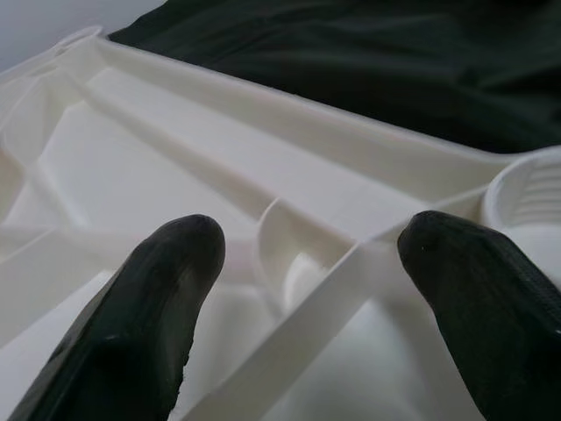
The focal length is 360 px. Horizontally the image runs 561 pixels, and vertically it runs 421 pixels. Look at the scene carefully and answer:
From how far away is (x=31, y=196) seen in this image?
22.2cm

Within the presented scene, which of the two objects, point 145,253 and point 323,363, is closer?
point 145,253

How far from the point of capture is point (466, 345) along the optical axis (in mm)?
73

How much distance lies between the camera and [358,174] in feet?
0.54

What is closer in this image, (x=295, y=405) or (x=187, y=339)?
(x=187, y=339)

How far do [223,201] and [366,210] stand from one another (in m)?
0.07

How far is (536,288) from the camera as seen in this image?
0.06m

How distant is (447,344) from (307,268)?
0.06m

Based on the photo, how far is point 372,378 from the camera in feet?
0.36

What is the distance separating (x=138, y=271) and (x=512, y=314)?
0.221ft

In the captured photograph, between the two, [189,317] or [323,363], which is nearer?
[189,317]

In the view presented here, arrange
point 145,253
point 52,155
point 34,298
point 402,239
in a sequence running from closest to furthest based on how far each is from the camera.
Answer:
point 145,253 → point 402,239 → point 34,298 → point 52,155

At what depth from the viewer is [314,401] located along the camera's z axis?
108 millimetres

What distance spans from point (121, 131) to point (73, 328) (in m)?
0.22

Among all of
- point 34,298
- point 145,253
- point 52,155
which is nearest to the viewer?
point 145,253

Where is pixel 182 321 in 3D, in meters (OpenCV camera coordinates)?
(-0.021, 0.023, 0.074)

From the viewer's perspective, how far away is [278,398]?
4.29 inches

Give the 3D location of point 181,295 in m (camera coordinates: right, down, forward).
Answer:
(-0.021, 0.017, 0.073)

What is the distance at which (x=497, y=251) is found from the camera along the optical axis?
0.226ft

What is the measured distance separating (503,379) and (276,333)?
0.06 meters

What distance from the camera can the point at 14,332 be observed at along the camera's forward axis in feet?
0.48

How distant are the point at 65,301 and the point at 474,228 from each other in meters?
0.16

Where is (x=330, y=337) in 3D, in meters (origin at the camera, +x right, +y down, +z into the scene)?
(0.016, 0.042, 0.119)
